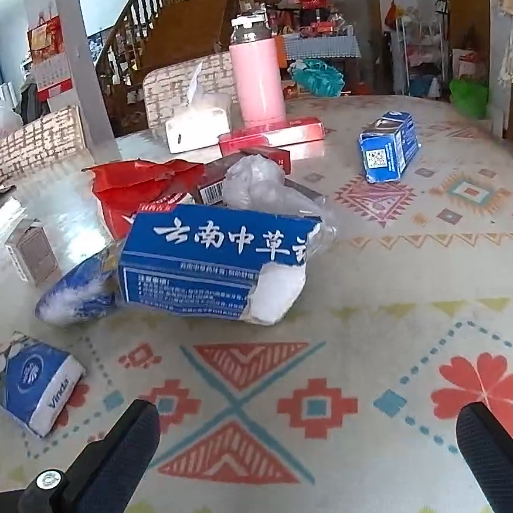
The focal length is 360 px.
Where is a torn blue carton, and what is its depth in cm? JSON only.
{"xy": [214, 263], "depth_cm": 17.8}
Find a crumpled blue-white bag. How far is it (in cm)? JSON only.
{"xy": [78, 296], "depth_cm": 20.0}
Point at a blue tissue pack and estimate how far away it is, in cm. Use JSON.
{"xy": [33, 381], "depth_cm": 15.9}
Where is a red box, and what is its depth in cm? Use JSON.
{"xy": [288, 133], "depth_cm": 43.0}
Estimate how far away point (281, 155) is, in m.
0.310
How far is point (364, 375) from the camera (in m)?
0.178
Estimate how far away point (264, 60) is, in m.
0.426
